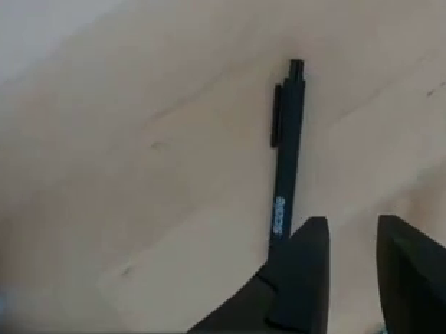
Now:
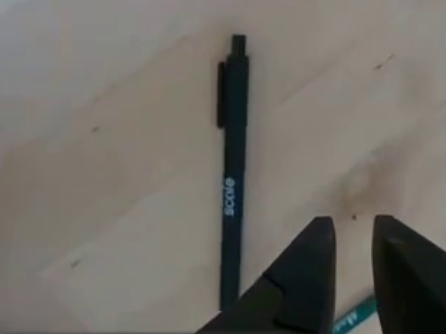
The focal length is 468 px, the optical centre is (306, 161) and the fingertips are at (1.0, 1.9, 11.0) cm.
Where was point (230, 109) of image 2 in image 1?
[283, 130]
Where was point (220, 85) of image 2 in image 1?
[276, 107]
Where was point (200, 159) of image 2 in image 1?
[253, 177]
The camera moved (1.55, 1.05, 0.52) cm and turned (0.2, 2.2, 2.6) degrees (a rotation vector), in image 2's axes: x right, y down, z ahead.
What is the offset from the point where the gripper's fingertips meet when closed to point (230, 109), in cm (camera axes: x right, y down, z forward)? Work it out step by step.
Same point in image 1: (283, 130)
Lens distortion: small
Corrected for the turn = (283, 130) rotated by (-0.2, -2.2, -2.6) degrees = (264, 133)
Parallax in x = 264 - 230 = 34 px
Pixels from centre = 264 - 306 = -42 px
Depth = (focal length · move right - pixels from centre · move ahead) / parallax = (468 · 1.55 - (-42) · 0.52) / 34 = (725.4 - (-21.84)) / 34 = 747.24 / 34 = 22.0 cm
Right of the camera = (x - centre x) · depth / focal length = (230 - 306) · 22.0 / 468 = -3.6 cm
Down from the camera = (y - centre y) · depth / focal length = (109 - 161) · 22.0 / 468 = -2.4 cm
From the fingertips = (right, down, depth) - fingertips = (-3.6, -2.4, 22.0) - (1.0, 1.9, 11.0) = (-4.6, -4.3, 11.0) cm
Between the fingers? no
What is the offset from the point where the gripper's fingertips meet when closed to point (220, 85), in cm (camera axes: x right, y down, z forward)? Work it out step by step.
Same point in image 1: (276, 107)
Lens distortion: small
Corrected for the turn = (276, 107) rotated by (-0.2, -2.2, -2.6) degrees = (256, 110)
Parallax in x = 256 - 220 = 36 px
Pixels from centre = 256 - 306 = -50 px
Depth = (focal length · move right - pixels from centre · move ahead) / parallax = (468 · 1.55 - (-50) · 0.52) / 36 = (725.4 - (-26)) / 36 = 751.4 / 36 = 20.9 cm
Right of the camera = (x - centre x) · depth / focal length = (220 - 306) · 20.9 / 468 = -3.8 cm
Down from the camera = (y - centre y) · depth / focal length = (85 - 161) · 20.9 / 468 = -3.4 cm
From the fingertips = (right, down, depth) - fingertips = (-3.8, -3.4, 20.9) - (1.0, 1.9, 11.0) = (-4.8, -5.3, 9.9) cm
Between the fingers? no
